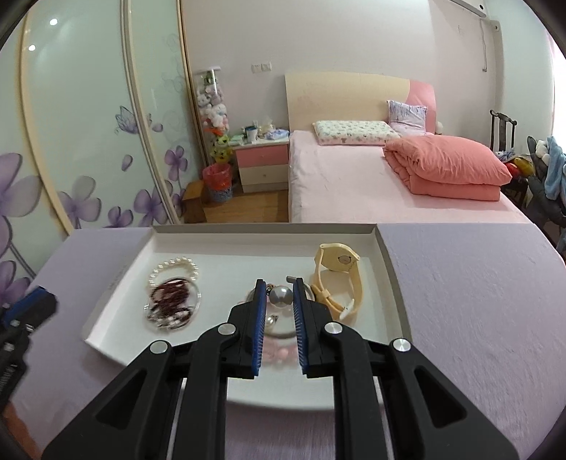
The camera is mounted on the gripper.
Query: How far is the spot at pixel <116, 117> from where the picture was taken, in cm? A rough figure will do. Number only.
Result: 88
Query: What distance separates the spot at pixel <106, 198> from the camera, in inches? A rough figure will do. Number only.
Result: 35
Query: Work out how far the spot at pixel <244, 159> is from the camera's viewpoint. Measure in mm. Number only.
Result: 1803
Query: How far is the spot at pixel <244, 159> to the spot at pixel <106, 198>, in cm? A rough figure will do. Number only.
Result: 117
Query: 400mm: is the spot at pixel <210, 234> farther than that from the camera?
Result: no
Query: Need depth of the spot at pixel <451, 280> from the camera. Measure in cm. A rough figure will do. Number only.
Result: 22
